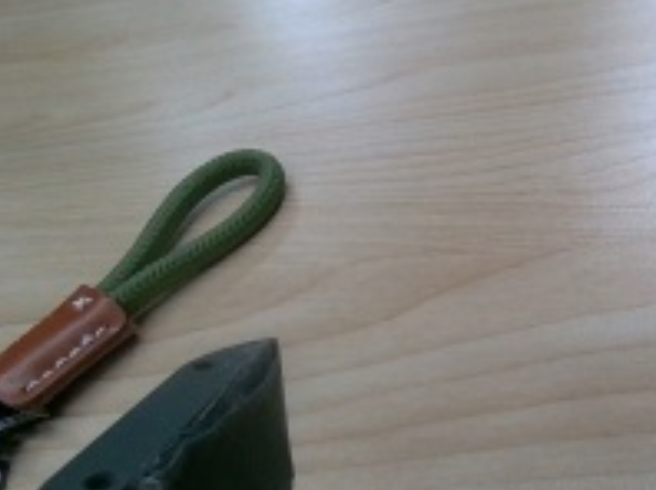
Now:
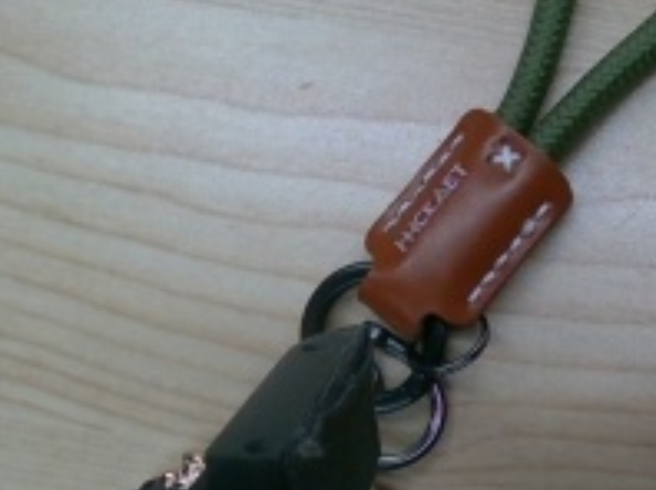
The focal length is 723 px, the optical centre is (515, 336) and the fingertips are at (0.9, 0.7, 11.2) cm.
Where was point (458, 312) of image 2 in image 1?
[15, 398]
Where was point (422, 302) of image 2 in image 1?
out of view
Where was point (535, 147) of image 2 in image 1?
[106, 296]
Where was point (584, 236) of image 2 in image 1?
[148, 359]
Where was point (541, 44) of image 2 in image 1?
[139, 251]
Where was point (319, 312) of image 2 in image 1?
out of view
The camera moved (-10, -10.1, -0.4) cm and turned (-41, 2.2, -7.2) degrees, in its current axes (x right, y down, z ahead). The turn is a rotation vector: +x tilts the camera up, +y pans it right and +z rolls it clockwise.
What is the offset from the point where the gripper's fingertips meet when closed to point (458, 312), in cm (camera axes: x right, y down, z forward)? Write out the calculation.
In image 1: (15, 398)
Lens distortion: small
With the camera's turn undone = (15, 398) rotated by (41, -2.2, 7.2) degrees = (-144, -298)
Parallax in y = -298 − 312 = -610 px
Pixels from centre = -298 − 336 = -634 px
Depth = (focal length × move down − pixels from centre × move ahead) / parallax = (723 × (-10.1) − (-634) × (-0.4)) / (-610) = (-7302.3 − 253.6) / (-610) = -7555.9 / (-610) = 12.4 cm
Right of the camera = (x − centre x) × depth / focal length = (458 − 515) × 12.4 / 723 = -1.0 cm
Down from the camera = (y − centre y) × depth / focal length = (312 − 336) × 12.4 / 723 = -0.4 cm
Offset = (right, down, depth) − fingertips = (-1.0, -0.4, 12.4) − (0.9, 0.7, 11.2) = (-1.9, -1.1, 1.2) cm
Between the fingers? maybe
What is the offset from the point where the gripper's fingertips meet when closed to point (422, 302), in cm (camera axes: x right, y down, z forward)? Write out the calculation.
In image 1: out of view, so can't triangulate
Depth ≈ 12.2 cm
Right of the camera = (x − centre x) × depth / focal length = (422 − 515) × 12.2 / 723 = -1.6 cm
Down from the camera = (y − centre y) × depth / focal length = (302 − 336) × 12.2 / 723 = -0.6 cm
Offset = (right, down, depth) − fingertips = (-1.6, -0.6, 12.2) − (0.9, 0.7, 11.2) = (-2.5, -1.3, 1.0) cm
Between the fingers? maybe
